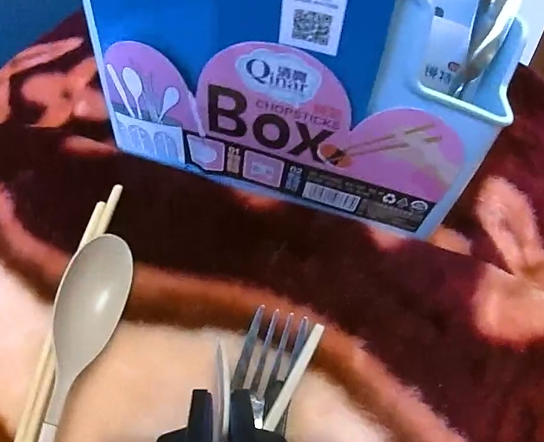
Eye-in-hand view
Give me the direct distance from the white chopstick located at (x=297, y=374) to the spot at (x=65, y=366). Give it in cm. Reply in plain English. Answer: About 8.8 cm, straight-line.
Which is the closer of the two, the white chopstick located at (x=297, y=374) or the spot at (x=512, y=259)? Reply in plain English. Answer: The white chopstick located at (x=297, y=374) is nearer.
If I'm looking through this camera, how far away is the spot at (x=286, y=383) in cm? Reply in plain English. Answer: The camera is 13.0 cm from the spot at (x=286, y=383).
Judging by depth only, is the spot at (x=298, y=218) nearer to the viewer than the spot at (x=20, y=97)? Answer: yes
Looking from the camera, how much further away is the spot at (x=214, y=280) than the spot at (x=65, y=366) in cm? Reply in plain English. Answer: The spot at (x=214, y=280) is 3.6 cm farther back.
Distance of the spot at (x=112, y=203) from the lens in cm? Reply in plain English. Answer: It's roughly 17.1 cm from the lens.
